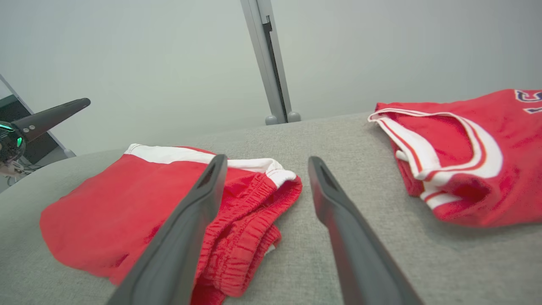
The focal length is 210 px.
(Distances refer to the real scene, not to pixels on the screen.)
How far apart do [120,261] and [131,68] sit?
2.185 ft

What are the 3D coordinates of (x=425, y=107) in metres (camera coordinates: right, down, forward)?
(0.189, -0.050, 0.250)

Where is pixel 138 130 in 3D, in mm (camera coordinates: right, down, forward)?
(-502, -72, 785)

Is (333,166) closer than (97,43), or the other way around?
(333,166)

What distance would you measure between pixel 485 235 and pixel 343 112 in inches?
20.16

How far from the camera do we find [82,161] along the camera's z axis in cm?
44.3

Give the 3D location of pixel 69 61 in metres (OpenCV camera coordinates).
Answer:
(-0.660, -0.287, 0.653)

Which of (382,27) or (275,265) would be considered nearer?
(275,265)

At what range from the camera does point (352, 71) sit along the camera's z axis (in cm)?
54.3

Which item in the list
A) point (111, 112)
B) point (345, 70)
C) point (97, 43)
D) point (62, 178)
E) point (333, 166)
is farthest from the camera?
point (111, 112)

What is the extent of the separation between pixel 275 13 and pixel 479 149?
19.21 inches

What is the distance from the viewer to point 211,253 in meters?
0.13

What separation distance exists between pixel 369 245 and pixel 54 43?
38.43 inches

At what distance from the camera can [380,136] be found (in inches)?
10.04

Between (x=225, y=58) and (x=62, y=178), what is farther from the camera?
(x=225, y=58)

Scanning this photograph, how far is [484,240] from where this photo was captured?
0.431ft

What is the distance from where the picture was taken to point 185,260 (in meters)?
0.06

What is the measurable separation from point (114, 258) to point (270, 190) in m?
0.13

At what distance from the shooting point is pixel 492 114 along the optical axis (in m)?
0.20

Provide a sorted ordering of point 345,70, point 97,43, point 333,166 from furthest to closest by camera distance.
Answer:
point 97,43 → point 345,70 → point 333,166

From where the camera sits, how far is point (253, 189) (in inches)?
7.14

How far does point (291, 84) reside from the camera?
59.0 centimetres

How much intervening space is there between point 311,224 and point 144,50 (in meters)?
0.68
